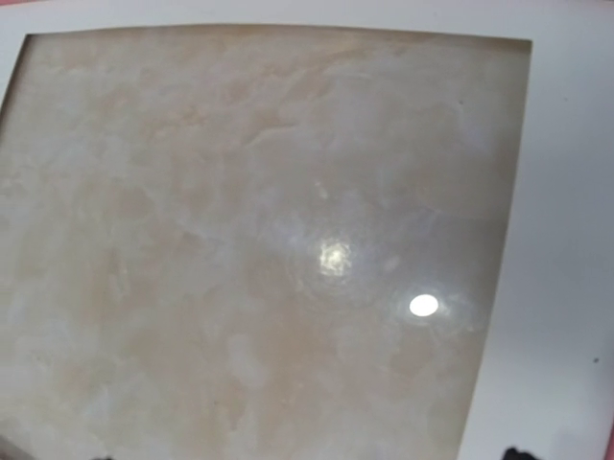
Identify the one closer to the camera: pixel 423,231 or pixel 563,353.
Pixel 563,353.
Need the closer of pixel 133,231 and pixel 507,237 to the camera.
Pixel 507,237.
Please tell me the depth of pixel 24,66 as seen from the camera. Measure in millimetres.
Around 292 millimetres.
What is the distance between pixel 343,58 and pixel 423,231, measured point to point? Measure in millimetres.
Around 88 millimetres.
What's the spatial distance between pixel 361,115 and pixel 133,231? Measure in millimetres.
Around 125 millimetres.
